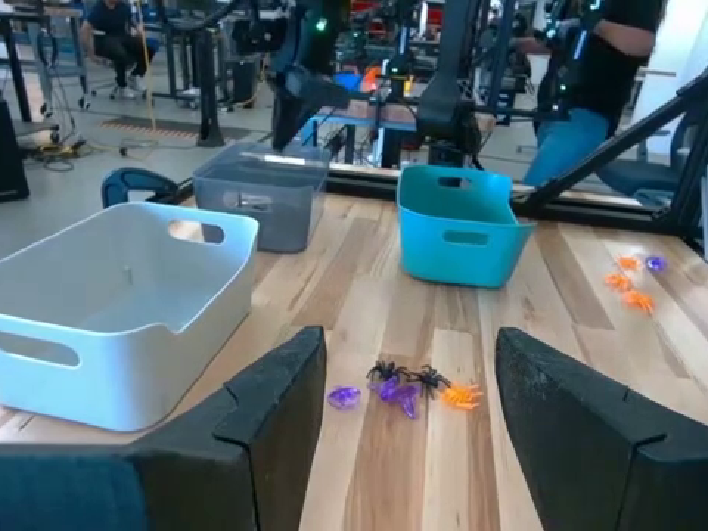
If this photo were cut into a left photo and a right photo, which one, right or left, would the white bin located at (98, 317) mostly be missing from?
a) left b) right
b)
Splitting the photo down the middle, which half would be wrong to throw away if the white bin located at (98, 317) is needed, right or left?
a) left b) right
a)
